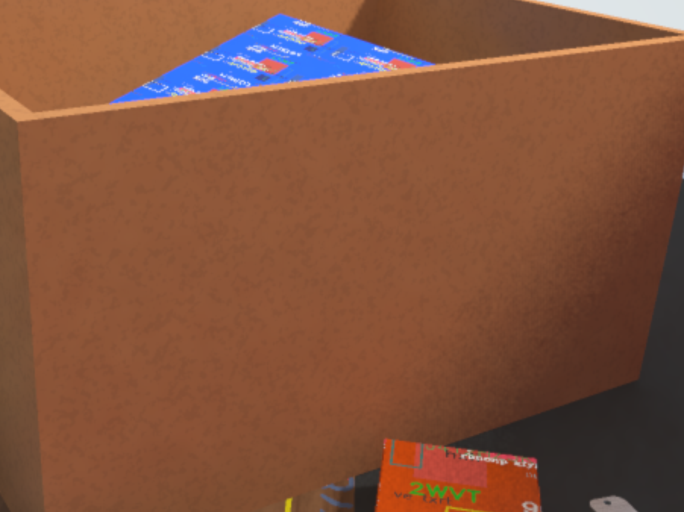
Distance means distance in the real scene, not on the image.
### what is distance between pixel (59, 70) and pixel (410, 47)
The real-world distance between pixel (59, 70) and pixel (410, 47) is approximately 0.271 m.

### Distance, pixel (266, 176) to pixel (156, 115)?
Straight-line distance, pixel (266, 176) to pixel (156, 115): 0.063 m.

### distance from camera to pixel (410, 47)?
The camera sees pixel (410, 47) at a depth of 0.781 m.

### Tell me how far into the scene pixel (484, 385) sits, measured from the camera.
Pixel (484, 385) sits 0.582 m from the camera.

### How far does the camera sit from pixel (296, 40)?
By my estimate, pixel (296, 40) is 0.682 m from the camera.

